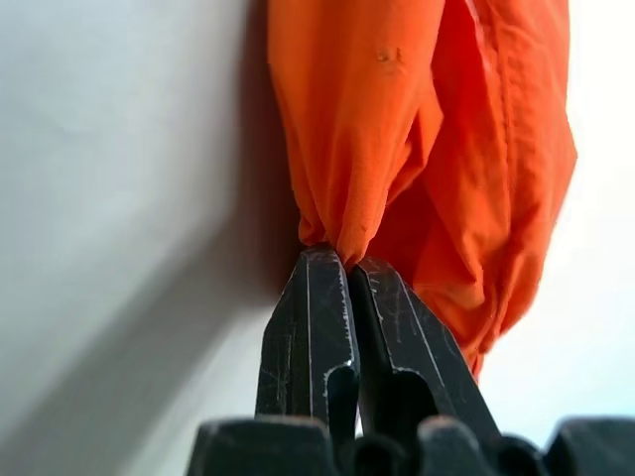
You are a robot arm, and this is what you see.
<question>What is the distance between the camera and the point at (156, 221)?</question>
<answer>90 mm</answer>
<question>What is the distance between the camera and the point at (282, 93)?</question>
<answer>87 mm</answer>
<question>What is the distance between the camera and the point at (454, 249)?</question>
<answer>111 mm</answer>
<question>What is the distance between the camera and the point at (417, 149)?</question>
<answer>95 mm</answer>
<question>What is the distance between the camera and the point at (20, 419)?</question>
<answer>80 mm</answer>
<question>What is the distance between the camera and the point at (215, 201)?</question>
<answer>99 mm</answer>
